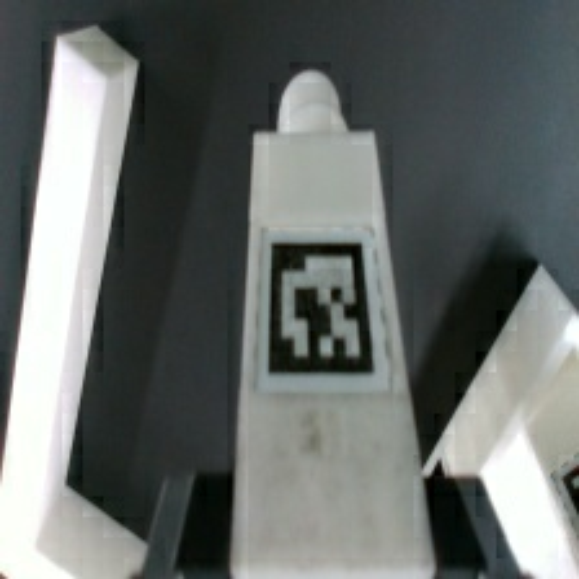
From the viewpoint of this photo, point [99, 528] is 238 millimeters away.
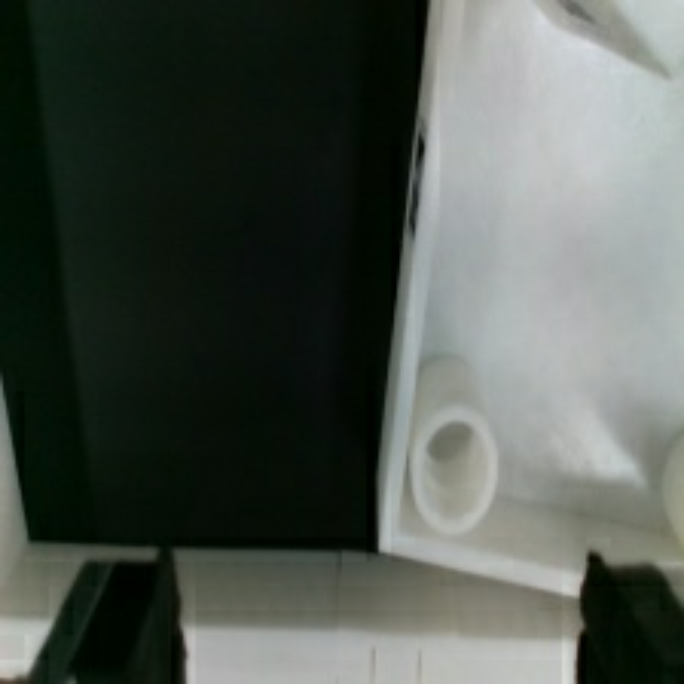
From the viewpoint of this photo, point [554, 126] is 182 millimeters away.
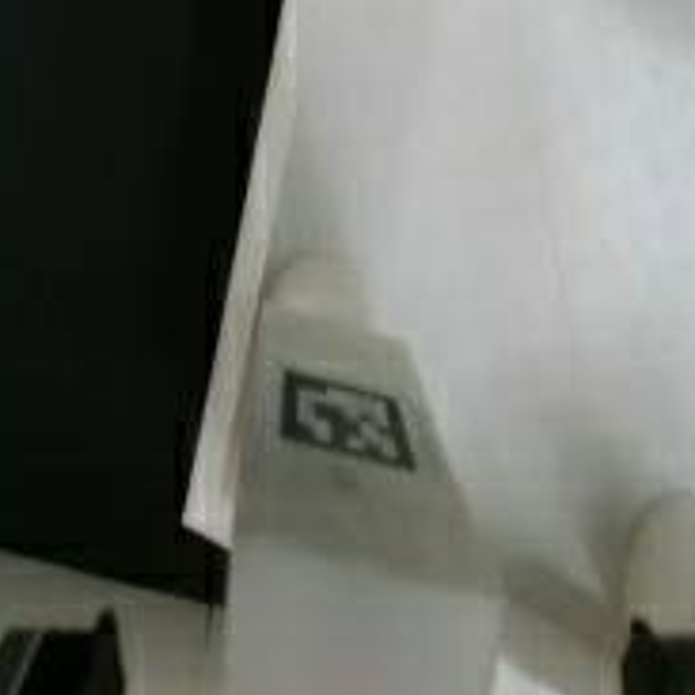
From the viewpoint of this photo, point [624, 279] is 169 millimeters away.
